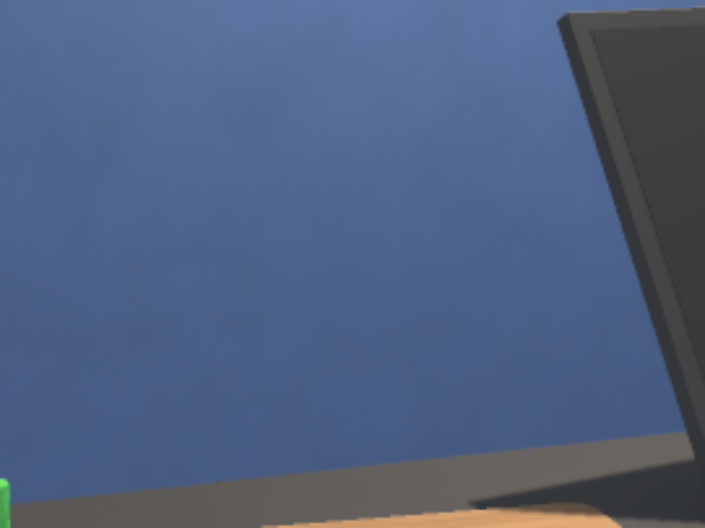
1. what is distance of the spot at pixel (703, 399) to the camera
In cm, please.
70.2
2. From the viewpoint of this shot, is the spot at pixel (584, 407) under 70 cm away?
nope
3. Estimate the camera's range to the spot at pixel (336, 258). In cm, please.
110.7
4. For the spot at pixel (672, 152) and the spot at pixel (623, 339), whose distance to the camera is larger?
spot at pixel (623, 339)
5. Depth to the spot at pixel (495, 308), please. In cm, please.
115.3
